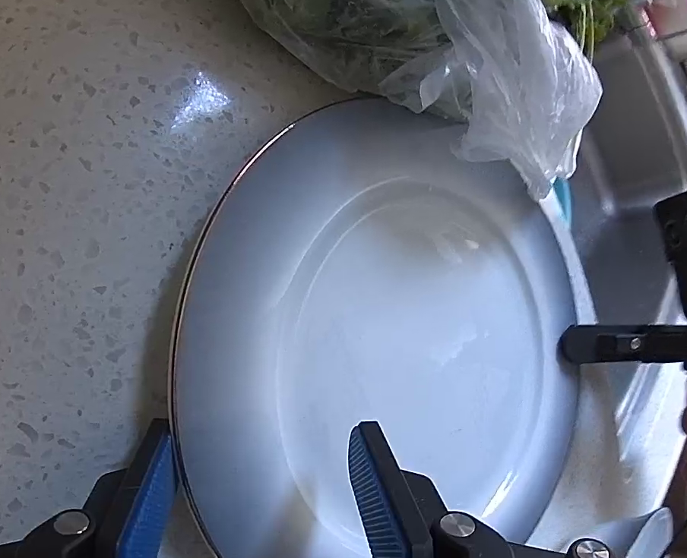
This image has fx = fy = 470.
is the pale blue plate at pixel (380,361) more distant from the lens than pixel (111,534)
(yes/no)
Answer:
yes
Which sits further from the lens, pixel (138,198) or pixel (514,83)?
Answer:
pixel (514,83)
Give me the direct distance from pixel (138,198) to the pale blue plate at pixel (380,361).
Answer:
3.3 in
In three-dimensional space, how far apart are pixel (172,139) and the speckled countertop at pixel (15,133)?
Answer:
1.8 in
